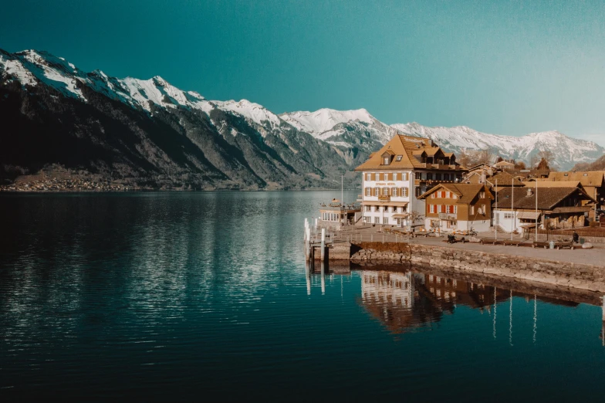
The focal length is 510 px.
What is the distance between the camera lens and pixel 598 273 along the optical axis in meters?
49.4

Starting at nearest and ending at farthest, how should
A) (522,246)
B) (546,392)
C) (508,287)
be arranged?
(546,392), (508,287), (522,246)

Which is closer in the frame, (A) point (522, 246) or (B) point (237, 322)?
(B) point (237, 322)

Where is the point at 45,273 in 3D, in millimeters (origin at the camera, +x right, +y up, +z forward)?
(-31280, -8770, 62469)

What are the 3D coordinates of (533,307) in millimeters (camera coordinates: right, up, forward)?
(20573, -9445, 45750)

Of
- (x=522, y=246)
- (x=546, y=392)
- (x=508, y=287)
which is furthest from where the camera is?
(x=522, y=246)

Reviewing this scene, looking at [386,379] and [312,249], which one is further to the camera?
[312,249]

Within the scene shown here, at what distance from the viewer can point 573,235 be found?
6531 centimetres

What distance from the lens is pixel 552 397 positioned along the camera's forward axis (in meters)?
27.9

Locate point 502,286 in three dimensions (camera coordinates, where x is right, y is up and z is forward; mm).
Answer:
(21040, -8959, 54000)

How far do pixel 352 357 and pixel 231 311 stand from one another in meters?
14.7

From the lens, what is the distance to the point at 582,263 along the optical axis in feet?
169

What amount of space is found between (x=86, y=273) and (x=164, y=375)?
37637 millimetres

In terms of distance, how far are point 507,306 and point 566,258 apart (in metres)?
13.5

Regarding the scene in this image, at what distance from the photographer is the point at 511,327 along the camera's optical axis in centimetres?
4050

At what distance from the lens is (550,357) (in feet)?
111

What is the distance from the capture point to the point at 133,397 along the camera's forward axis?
27.6 m

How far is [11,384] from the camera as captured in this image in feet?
94.7

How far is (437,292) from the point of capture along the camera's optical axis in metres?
52.3

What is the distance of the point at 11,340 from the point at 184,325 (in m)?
12.0

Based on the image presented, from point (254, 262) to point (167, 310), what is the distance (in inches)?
1108

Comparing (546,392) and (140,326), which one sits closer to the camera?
(546,392)

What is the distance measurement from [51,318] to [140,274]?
20526 millimetres
